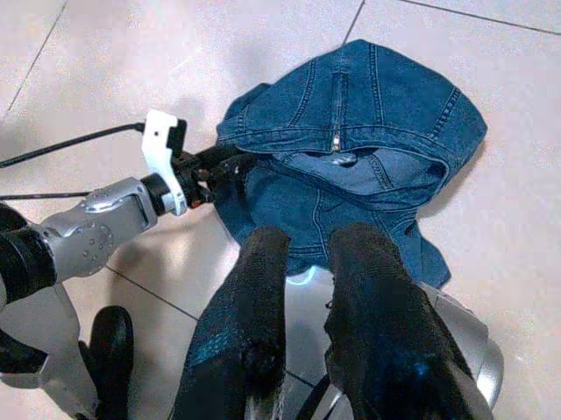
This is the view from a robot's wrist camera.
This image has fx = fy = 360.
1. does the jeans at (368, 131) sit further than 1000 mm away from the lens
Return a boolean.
false
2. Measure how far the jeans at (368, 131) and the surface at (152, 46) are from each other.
423 mm
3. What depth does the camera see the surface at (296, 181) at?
490 mm
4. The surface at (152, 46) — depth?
626 mm
